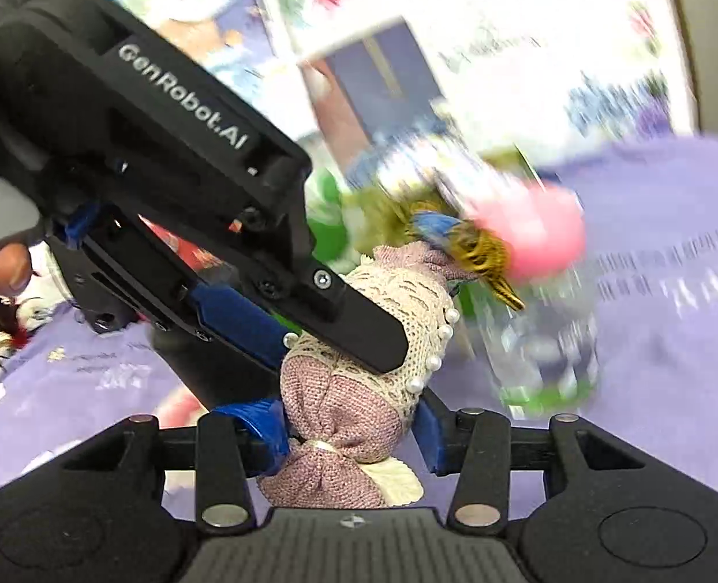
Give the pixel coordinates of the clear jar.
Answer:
(545,354)

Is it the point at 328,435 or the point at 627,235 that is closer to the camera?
the point at 328,435

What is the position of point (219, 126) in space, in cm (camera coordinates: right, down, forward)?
(-2.9, -3.4, 8.1)

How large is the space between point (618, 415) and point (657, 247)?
7.27 inches

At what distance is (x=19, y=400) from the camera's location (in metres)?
0.468

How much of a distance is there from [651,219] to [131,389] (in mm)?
545

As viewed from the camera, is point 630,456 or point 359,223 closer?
point 630,456

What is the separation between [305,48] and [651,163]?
0.443 meters

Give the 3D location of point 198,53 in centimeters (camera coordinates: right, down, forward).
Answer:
(-22.3, -33.1, 50.4)

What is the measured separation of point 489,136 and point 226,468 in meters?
0.513

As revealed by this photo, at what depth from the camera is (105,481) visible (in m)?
0.058

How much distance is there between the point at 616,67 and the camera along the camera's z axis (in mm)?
405

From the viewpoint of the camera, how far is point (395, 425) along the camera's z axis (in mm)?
117

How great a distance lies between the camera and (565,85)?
435mm

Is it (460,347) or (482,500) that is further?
(460,347)

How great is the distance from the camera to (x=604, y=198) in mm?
394

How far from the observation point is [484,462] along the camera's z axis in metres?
0.073

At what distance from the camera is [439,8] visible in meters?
0.427
